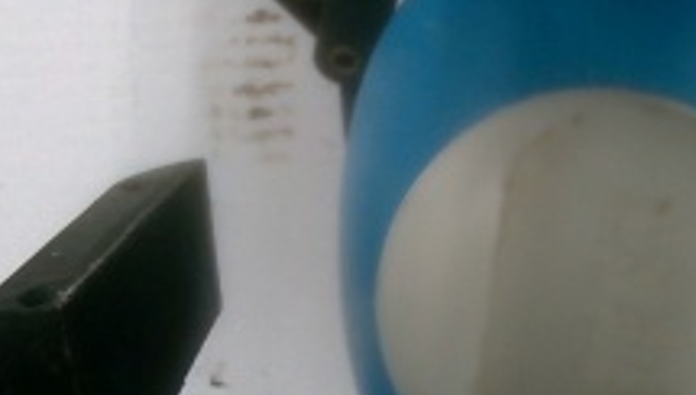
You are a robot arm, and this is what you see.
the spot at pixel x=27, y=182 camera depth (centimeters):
35.9
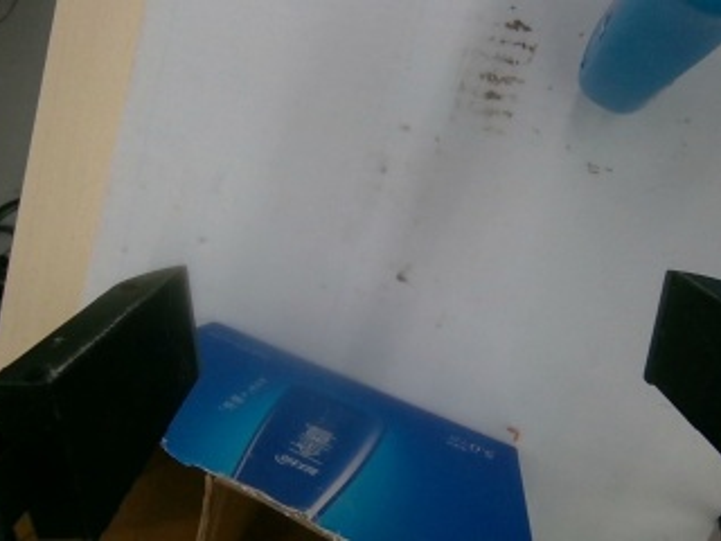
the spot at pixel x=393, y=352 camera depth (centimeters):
35.3
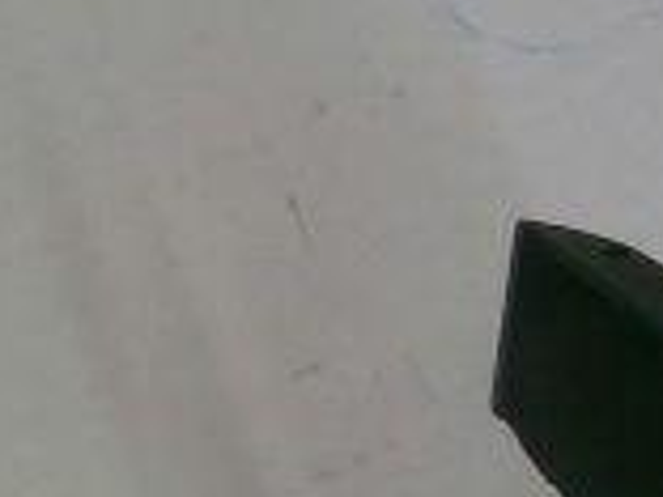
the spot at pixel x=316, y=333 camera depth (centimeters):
24.8
